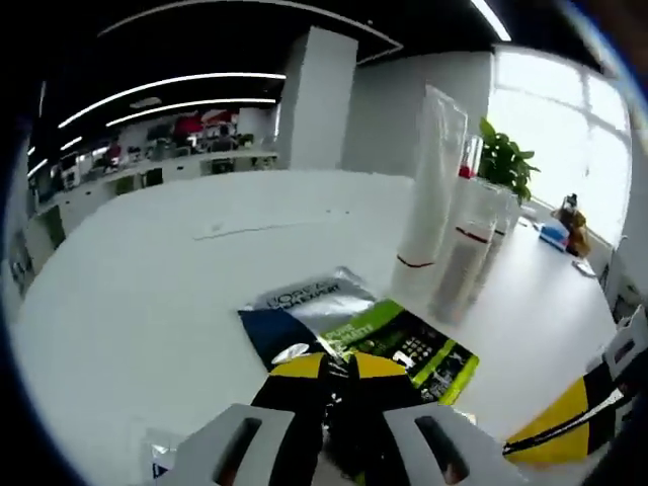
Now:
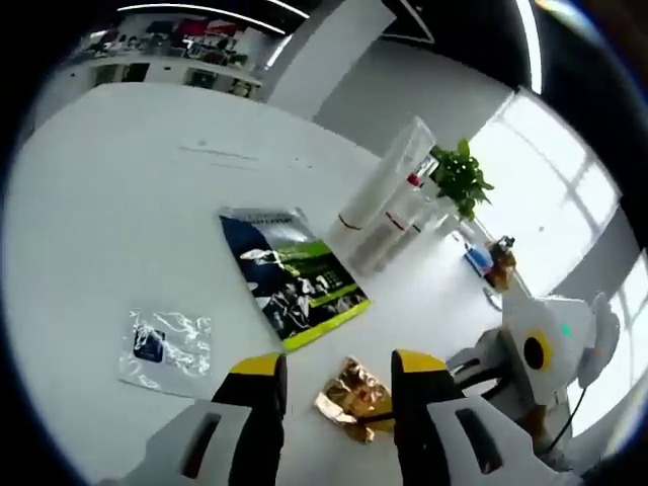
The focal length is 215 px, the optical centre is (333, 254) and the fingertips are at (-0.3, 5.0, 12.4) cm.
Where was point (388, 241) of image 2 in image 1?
[474, 264]
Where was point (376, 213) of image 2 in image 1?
[441, 234]
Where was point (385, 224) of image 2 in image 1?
[461, 243]
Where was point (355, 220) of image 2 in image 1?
[421, 254]
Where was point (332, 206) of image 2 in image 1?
[386, 247]
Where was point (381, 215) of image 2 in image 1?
[450, 233]
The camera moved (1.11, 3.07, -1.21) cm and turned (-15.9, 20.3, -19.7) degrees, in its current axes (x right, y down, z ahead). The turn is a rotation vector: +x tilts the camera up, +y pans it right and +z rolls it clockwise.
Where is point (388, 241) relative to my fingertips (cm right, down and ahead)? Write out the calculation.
In image 1: (474, 264)
Lens distortion: too large to triangulate
Depth ≈ 23.9 cm
Right of the camera = (x - centre x) * depth / focal length = (388 - 333) * 23.9 / 215 = 6.1 cm
Down from the camera = (y - centre y) * depth / focal length = (241 - 254) * 23.9 / 215 = -1.4 cm
From the fingertips = (right, down, depth) - fingertips = (6.1, -1.4, 23.9) - (-0.3, 5.0, 12.4) = (6.4, -6.4, 11.5) cm
Between the fingers? no
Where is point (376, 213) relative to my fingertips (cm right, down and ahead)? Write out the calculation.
In image 1: (441, 234)
Lens distortion: too large to triangulate
Depth ≈ 25.2 cm
Right of the camera ≈ 5.1 cm
Down from the camera ≈ -5.0 cm
From the fingertips = (right, down, depth) - fingertips = (5.1, -5.0, 25.2) - (-0.3, 5.0, 12.4) = (5.4, -10.0, 12.8) cm
Between the fingers? no
